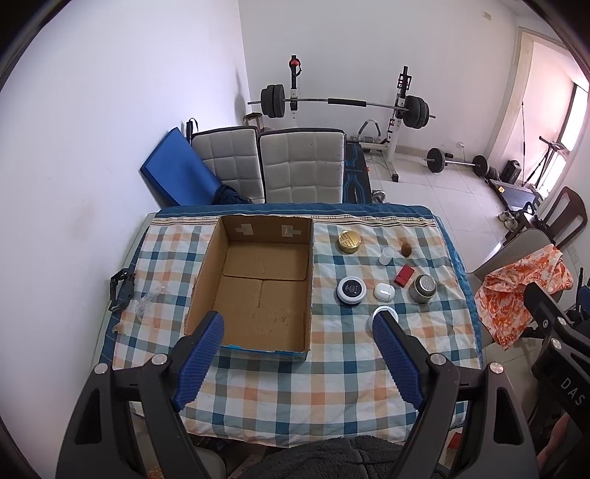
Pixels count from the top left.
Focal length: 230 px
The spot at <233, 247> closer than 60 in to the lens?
yes
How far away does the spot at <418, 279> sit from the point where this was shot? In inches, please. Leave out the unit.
21.5
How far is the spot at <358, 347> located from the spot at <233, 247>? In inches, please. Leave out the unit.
17.9
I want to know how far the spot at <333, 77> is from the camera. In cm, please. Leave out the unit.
169.6
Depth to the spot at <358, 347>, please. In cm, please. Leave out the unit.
49.7
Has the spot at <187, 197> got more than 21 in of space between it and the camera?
yes
